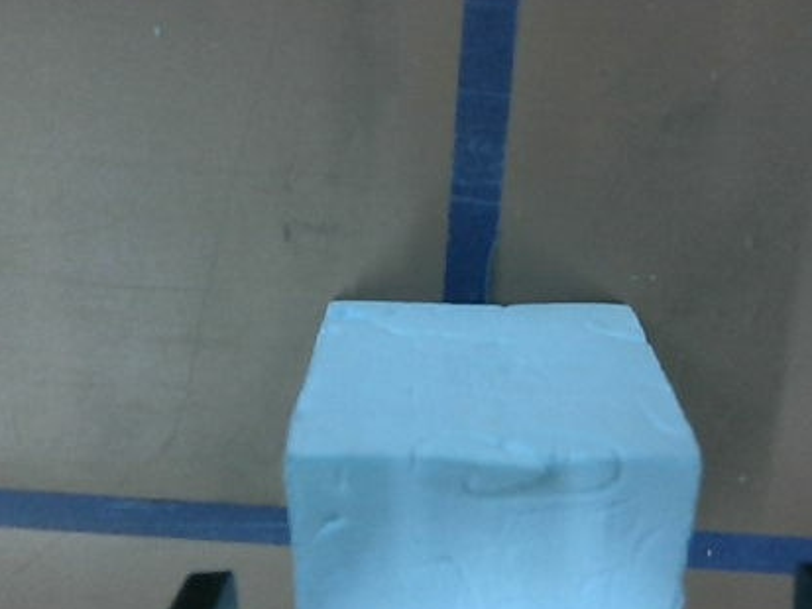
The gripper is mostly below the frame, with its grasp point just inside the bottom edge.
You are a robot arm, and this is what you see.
Tell me the horizontal and vertical moves to align the end effector with the block. Reply in plain English.
=> Relative to where the gripper currently aims, the block lies 0.5 cm left and 2.4 cm up.
Give the depth of the block relative to the camera. Reply in plain English.
=> The depth of the block is 13.2 cm.
